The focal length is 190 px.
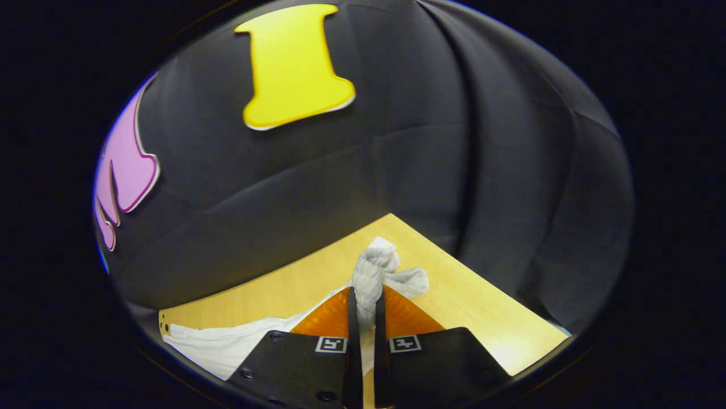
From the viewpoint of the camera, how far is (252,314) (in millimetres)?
293

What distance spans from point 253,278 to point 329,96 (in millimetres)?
525

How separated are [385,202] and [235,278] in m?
0.490

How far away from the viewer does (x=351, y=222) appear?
48.3cm

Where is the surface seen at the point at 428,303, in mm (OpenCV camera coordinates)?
(109, 180, 255)

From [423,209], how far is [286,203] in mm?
390

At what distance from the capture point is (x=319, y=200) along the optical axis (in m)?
0.391

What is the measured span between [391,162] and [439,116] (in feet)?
0.640

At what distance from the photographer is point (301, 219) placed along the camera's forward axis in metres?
0.399

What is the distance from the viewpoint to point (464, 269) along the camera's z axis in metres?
0.295

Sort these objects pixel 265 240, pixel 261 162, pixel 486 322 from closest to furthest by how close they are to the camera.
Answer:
pixel 486 322, pixel 261 162, pixel 265 240

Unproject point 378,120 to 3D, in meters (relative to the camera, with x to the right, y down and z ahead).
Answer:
(0.028, -0.200, 0.321)

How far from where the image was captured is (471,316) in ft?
0.668

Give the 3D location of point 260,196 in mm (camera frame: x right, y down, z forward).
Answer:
(-202, -27, 312)

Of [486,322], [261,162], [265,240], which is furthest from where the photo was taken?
[265,240]

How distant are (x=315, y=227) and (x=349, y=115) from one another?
297 millimetres

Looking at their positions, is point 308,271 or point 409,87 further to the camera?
point 308,271

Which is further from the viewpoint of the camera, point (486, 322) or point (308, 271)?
point (308, 271)

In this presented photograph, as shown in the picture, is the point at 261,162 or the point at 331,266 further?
the point at 331,266

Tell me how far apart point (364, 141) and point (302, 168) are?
0.137 metres

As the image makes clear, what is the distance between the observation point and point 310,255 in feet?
1.533

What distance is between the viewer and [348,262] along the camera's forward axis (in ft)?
1.342

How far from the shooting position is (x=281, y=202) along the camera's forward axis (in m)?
0.345
